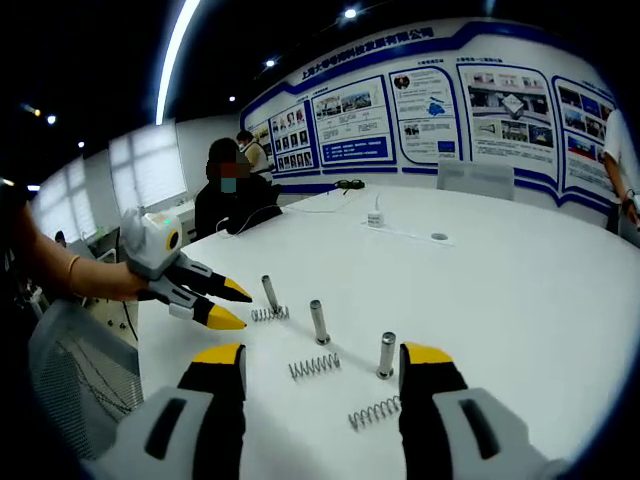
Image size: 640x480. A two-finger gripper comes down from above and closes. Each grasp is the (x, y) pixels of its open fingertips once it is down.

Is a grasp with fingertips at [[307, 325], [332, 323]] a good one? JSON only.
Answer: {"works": true}

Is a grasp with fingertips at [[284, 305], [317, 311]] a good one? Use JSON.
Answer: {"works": false, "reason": "misses"}

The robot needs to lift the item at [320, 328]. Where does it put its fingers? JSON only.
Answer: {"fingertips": [[305, 326], [334, 320]]}

